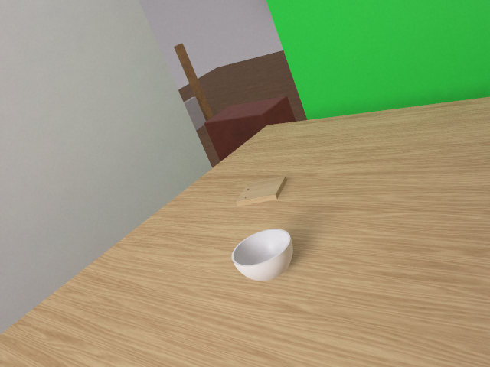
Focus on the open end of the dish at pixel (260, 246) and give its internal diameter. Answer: approx. 8 cm
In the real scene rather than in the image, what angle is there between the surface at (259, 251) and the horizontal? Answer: approx. 60°
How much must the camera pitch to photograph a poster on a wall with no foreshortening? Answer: approx. 21°
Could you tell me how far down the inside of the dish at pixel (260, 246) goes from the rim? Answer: approx. 3 cm
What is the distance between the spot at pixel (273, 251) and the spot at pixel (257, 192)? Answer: approx. 20 cm
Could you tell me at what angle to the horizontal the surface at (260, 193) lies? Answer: approx. 1°
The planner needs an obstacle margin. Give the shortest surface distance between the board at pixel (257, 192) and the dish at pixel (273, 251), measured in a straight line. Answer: approx. 16 cm
